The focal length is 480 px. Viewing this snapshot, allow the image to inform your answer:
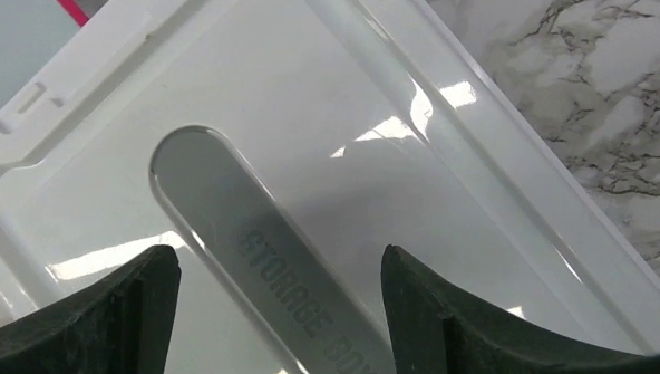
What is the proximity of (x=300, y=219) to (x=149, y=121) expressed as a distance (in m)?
0.074

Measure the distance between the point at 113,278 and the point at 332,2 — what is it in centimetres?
13.1

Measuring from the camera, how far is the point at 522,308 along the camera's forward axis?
0.181m

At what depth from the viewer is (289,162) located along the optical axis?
0.188 meters

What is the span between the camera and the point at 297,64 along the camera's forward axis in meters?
0.187

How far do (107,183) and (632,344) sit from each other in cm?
21.4

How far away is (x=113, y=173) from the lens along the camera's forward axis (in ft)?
0.645

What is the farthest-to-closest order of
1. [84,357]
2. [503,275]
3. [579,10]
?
[579,10] > [503,275] > [84,357]

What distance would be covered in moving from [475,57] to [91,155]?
24.7 cm

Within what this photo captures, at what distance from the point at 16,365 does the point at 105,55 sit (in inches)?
6.35

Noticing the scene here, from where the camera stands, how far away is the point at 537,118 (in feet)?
1.071

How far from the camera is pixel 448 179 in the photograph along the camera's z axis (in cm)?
18.3

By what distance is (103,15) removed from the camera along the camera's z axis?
19.1 centimetres

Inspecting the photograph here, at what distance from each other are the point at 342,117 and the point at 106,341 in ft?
0.397

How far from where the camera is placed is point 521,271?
0.181m

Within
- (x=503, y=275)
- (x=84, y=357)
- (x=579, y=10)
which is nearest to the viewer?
(x=84, y=357)

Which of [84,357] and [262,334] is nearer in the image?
[84,357]

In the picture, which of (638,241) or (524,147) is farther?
(638,241)

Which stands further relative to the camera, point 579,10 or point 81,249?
point 579,10

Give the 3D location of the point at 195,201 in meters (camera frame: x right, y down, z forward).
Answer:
(-0.055, 0.006, 0.193)

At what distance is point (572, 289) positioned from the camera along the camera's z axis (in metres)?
0.182

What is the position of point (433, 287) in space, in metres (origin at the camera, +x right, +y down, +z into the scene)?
(0.022, 0.022, 0.106)

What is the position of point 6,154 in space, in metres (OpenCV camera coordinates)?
(-0.140, -0.014, 0.198)
